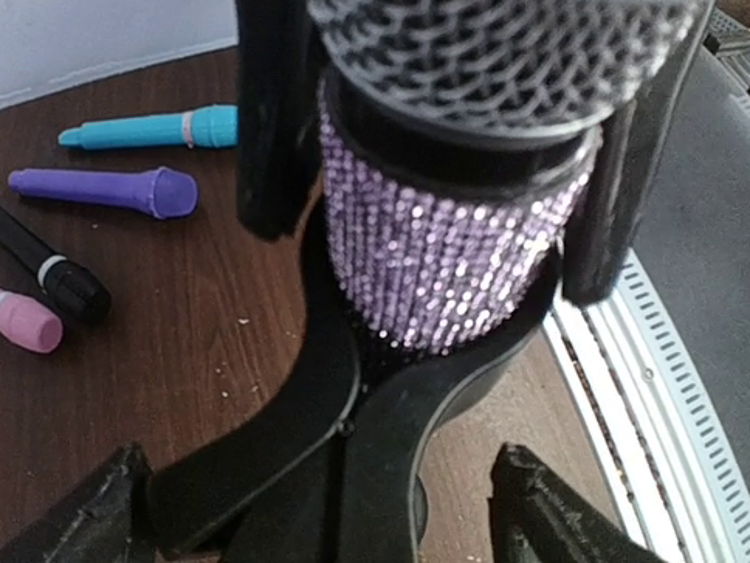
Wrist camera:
Should the camera swing left or right to carry the pink microphone away from the centre of the view?
right

Would the pink microphone mostly fit inside a crop of the image's left half?
yes

